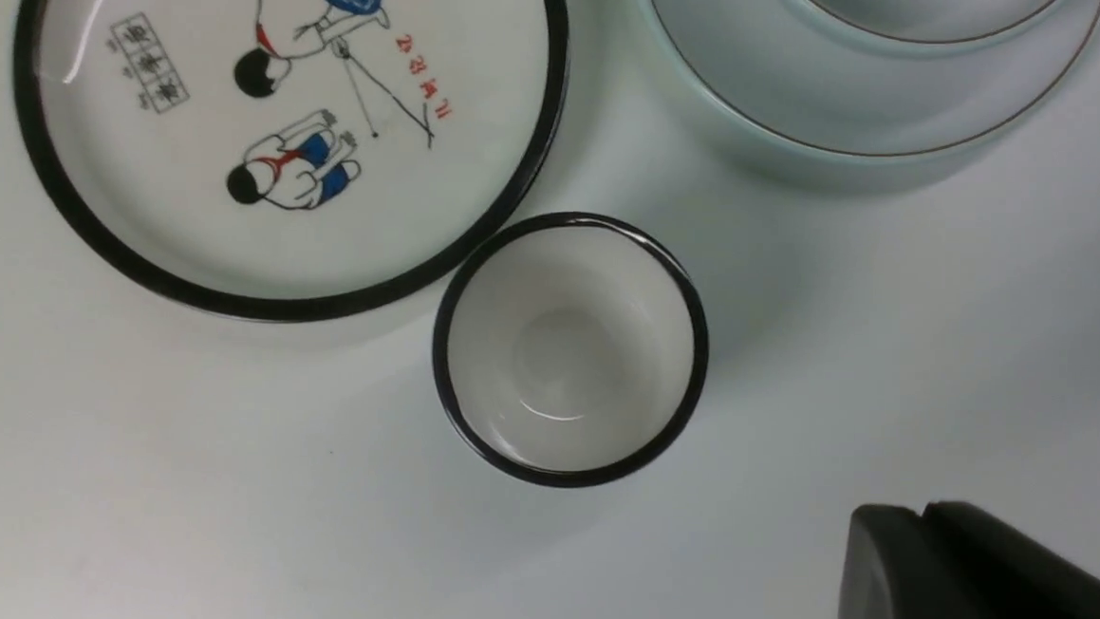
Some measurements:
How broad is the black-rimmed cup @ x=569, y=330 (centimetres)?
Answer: 7.6 centimeters.
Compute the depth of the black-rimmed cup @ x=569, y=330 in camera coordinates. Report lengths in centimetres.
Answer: 30.4 centimeters.
